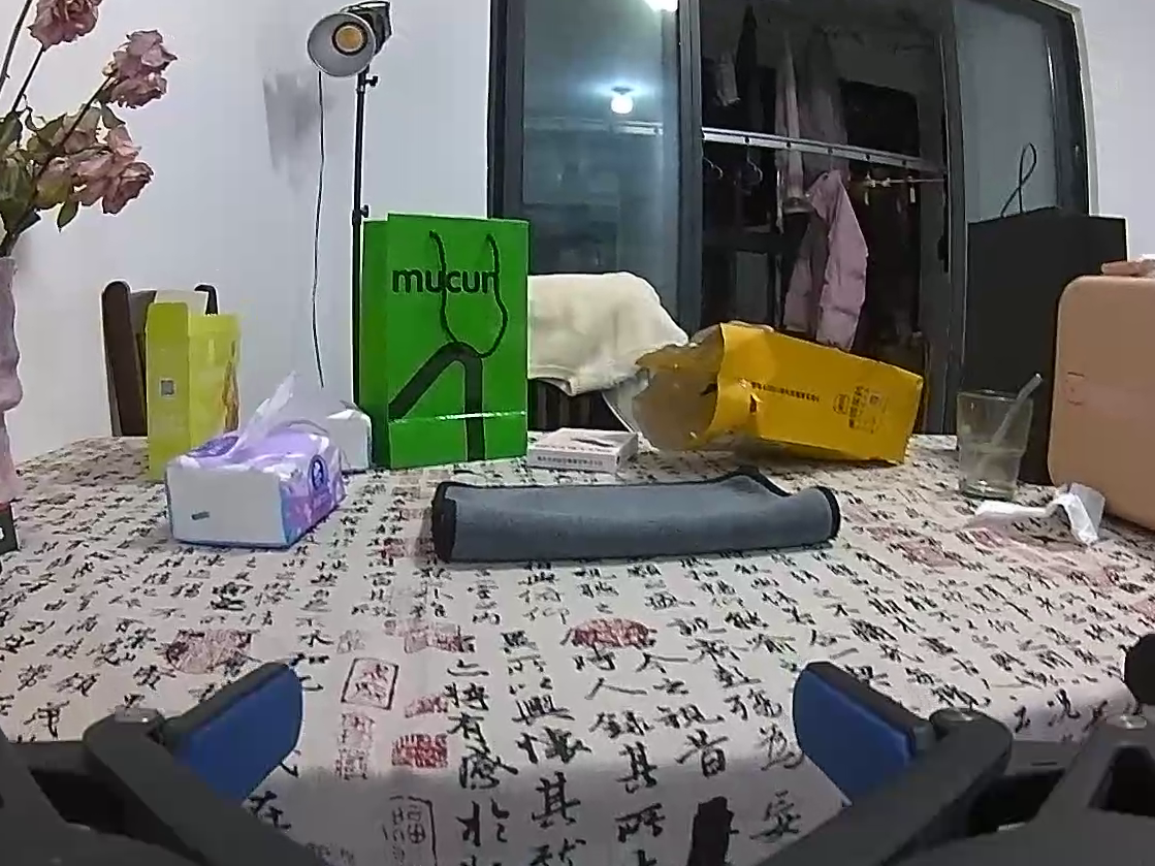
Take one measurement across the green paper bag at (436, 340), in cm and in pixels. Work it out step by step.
Real size ≈ 18.8 cm
Edges: (360, 340), (527, 342)
Size in the image = √((527 − 360)² + (342 − 340)²) = 167 px
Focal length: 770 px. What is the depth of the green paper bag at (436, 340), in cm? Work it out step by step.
Distance from the camera = focal length × real size / size in the image = 770 × 18.8 / 167 = 86.7 cm
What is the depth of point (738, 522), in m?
0.54
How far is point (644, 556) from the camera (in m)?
0.53
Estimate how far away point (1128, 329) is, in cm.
55.7
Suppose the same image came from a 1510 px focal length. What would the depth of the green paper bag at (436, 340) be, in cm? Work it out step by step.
Distance from the camera = focal length × real size / size in the image = 1510 × 18.8 / 167 = 170.0 cm
